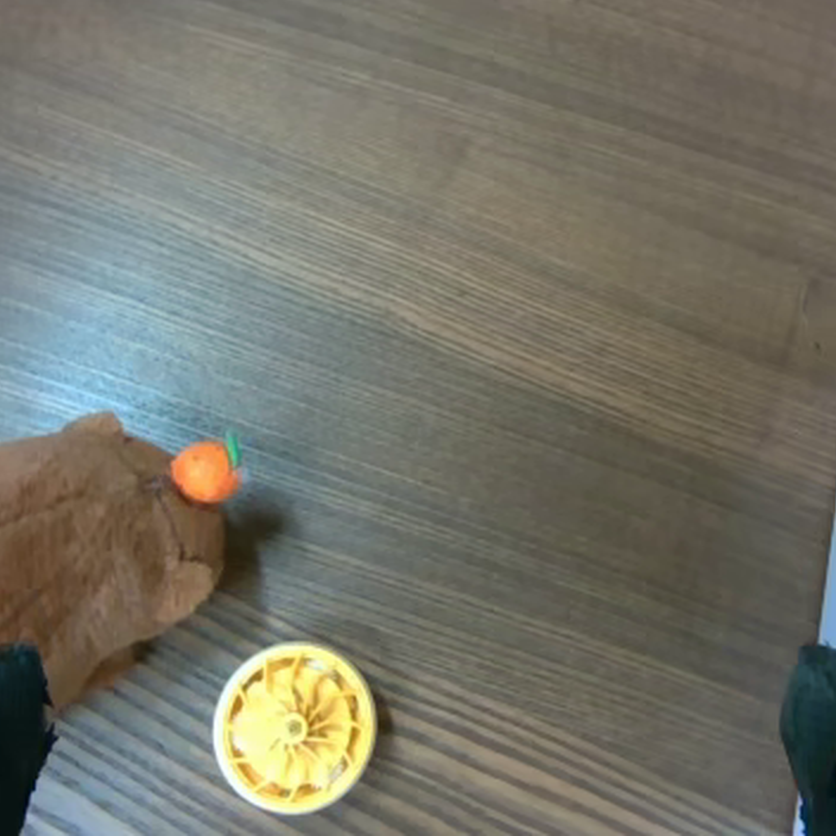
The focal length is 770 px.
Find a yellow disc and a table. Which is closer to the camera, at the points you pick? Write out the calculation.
Yellow disc: pixel (293, 725), depth ≈ 24.3 cm
Table: pixel (561, 195), depth ≈ 34.3 cm
Depths: 24.3 < 34.3
Answer: yellow disc
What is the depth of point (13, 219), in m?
0.32
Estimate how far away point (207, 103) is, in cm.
34.3
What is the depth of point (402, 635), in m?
0.28
